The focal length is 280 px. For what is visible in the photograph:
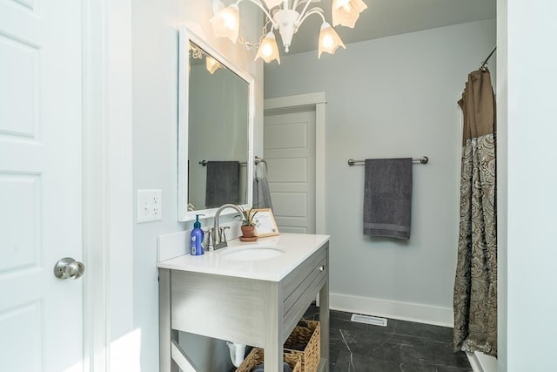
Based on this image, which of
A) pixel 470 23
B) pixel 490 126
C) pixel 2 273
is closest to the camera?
pixel 2 273

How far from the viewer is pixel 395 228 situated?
95.3 inches

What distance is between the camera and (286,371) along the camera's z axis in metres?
1.41

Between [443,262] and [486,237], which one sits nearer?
[486,237]

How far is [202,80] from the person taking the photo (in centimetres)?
138

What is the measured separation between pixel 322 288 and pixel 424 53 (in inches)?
85.5

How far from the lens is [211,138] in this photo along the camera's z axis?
1485 millimetres

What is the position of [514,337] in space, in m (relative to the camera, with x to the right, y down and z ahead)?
(0.96, 0.62, 1.12)

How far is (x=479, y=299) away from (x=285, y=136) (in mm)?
2103

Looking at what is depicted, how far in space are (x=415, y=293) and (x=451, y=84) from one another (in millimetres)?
1818

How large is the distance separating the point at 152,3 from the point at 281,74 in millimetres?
1899

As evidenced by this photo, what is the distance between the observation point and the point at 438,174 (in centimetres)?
237

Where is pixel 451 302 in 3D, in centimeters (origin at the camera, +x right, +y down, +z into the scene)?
(146, 99, 234)

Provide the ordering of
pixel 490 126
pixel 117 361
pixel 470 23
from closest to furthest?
pixel 117 361, pixel 490 126, pixel 470 23

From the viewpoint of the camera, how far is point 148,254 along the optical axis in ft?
3.51

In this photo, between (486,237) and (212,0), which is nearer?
(212,0)

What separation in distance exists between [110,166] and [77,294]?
1.39 feet

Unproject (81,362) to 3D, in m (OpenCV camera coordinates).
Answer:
(-0.64, 0.57, 0.89)

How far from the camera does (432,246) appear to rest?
238 cm

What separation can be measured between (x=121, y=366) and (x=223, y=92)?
4.36 feet

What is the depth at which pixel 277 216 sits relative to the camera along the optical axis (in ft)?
9.82

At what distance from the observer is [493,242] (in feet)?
5.54

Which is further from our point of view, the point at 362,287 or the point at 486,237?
the point at 362,287
